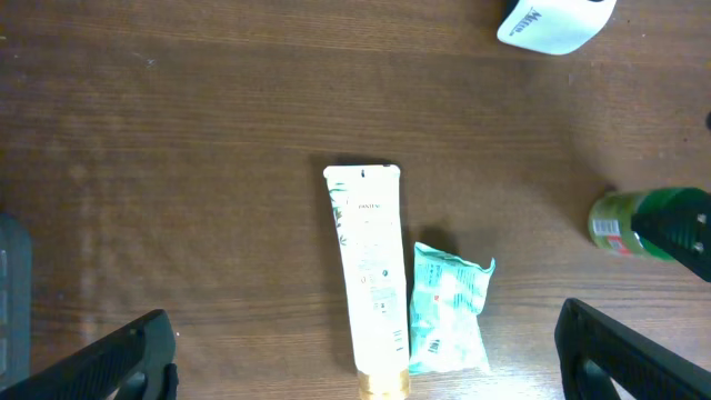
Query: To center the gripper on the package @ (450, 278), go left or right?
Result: right
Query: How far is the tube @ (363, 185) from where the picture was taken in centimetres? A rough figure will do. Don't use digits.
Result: thirty-four centimetres
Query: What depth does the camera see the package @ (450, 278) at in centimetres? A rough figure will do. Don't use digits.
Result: thirty-three centimetres
